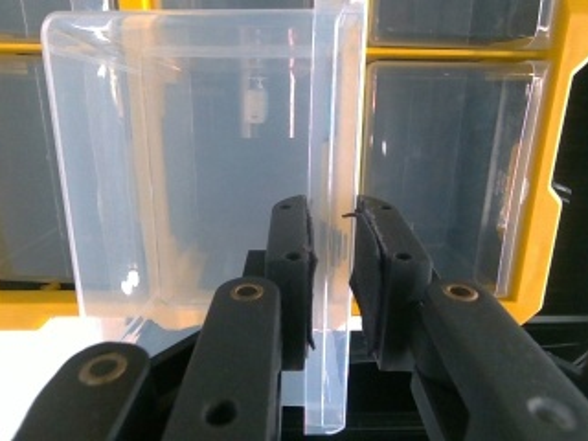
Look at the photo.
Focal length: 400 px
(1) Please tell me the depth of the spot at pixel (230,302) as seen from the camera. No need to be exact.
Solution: About 7 centimeters
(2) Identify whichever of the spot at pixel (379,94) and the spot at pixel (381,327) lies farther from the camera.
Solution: The spot at pixel (379,94)
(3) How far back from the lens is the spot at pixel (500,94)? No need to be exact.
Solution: About 19 centimeters
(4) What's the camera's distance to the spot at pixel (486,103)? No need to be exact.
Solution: About 19 centimeters
